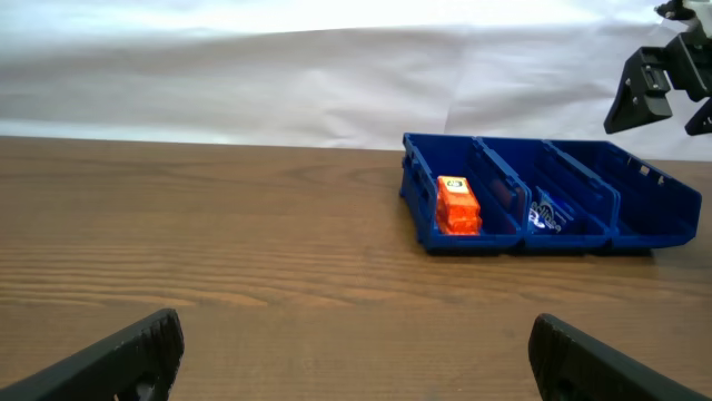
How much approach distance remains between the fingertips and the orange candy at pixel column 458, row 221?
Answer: 29 centimetres
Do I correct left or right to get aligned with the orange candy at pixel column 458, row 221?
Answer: Right
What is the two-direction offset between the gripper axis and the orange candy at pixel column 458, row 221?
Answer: Right: 11 centimetres, down: 13 centimetres
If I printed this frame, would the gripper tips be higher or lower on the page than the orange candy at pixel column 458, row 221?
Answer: Lower
